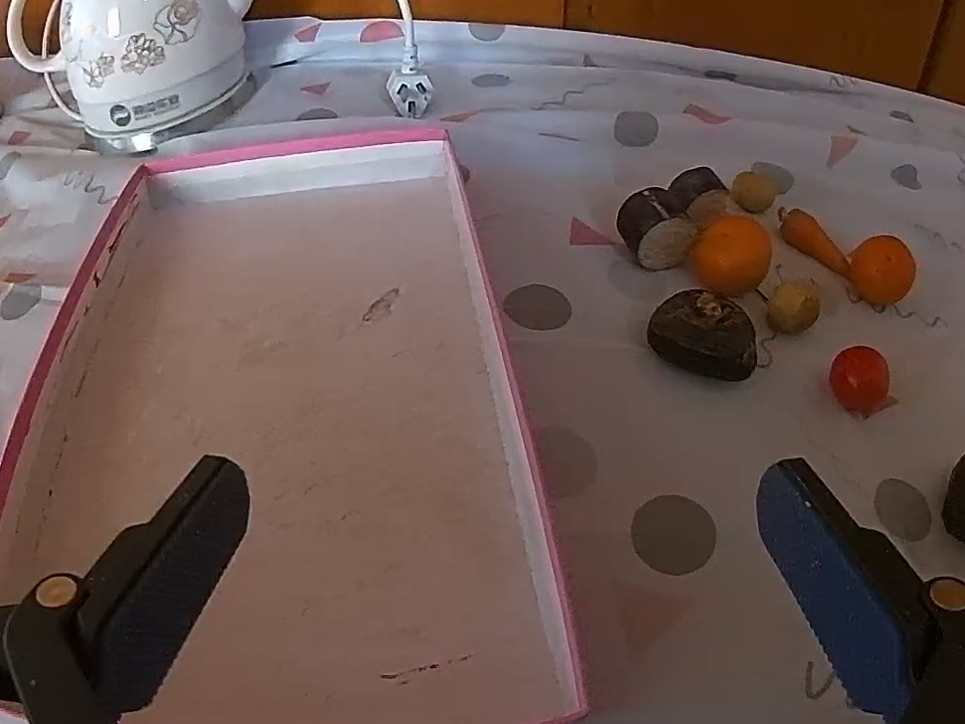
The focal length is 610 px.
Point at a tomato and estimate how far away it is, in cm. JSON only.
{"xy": [857, 374], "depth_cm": 23.0}
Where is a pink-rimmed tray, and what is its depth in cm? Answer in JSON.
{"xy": [288, 310], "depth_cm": 26.2}
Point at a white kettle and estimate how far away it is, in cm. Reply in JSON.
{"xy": [156, 1], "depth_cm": 33.6}
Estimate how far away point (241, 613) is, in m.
0.158
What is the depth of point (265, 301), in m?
0.266
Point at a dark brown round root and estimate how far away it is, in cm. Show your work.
Position in the image: (653, 230)
Edges: (628, 197), (681, 262)
Apparent size = √((681 - 628)² + (262 - 197)²) = 84 px
Physical size ≈ 4.2 cm
Distance from the camera = focal length × physical size / apparent size = 610 × 4.2 / 84 = 30.5 cm
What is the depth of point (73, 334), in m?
0.221
